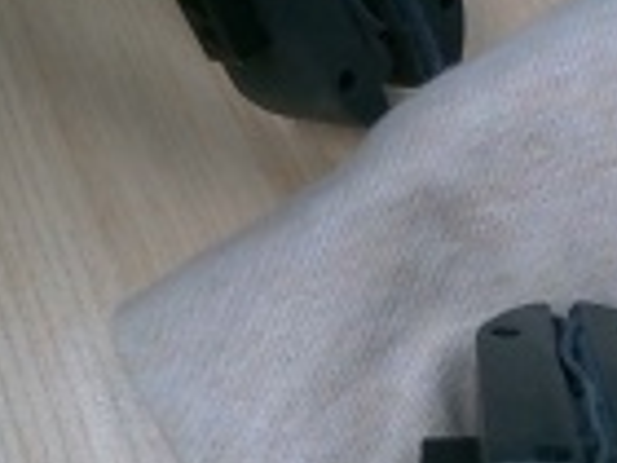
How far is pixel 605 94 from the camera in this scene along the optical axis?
0.10 metres

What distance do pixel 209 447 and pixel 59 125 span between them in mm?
82

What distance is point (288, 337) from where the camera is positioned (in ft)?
0.34

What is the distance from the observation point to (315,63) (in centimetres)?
12.5

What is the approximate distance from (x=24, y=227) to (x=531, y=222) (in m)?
0.09

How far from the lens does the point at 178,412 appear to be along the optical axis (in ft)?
0.35

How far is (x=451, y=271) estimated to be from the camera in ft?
0.33

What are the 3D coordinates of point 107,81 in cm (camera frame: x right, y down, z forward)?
(-3.2, -2.5, 17.2)

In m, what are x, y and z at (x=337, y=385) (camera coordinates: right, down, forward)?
(0.003, 0.016, 0.099)

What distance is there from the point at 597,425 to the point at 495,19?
0.10 meters

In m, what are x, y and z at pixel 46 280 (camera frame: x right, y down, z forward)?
(-0.038, 0.008, 0.152)

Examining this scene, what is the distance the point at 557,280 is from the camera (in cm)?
9.5

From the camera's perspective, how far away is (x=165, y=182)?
0.512 ft

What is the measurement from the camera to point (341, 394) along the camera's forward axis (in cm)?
9.9

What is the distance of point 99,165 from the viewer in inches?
6.37
